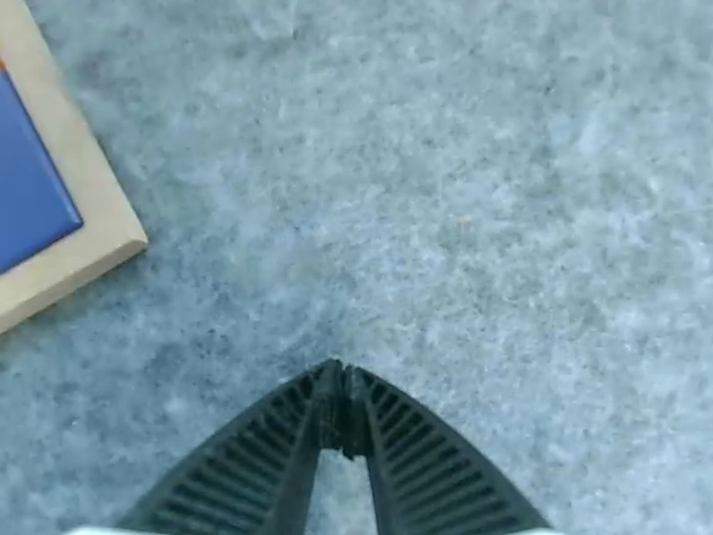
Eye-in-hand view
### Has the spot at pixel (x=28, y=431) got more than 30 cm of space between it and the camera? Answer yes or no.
No

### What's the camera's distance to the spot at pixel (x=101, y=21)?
15.3 cm

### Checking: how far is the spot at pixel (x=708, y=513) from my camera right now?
12.0 cm

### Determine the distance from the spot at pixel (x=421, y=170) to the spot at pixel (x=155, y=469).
9.7 cm

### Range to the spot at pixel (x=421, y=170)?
13.8 cm

